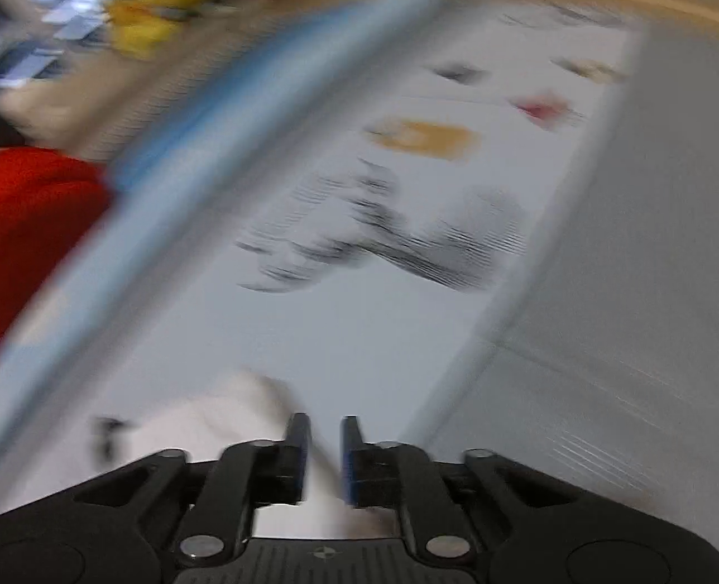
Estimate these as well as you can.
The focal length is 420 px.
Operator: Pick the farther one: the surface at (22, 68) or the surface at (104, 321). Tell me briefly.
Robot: The surface at (22, 68) sits farther back.
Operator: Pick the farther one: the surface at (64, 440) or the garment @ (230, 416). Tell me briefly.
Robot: The surface at (64, 440) sits farther back.
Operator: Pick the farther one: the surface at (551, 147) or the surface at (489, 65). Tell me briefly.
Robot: The surface at (489, 65) sits farther back.
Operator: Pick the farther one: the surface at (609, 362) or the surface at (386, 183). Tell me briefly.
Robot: The surface at (386, 183) sits farther back.
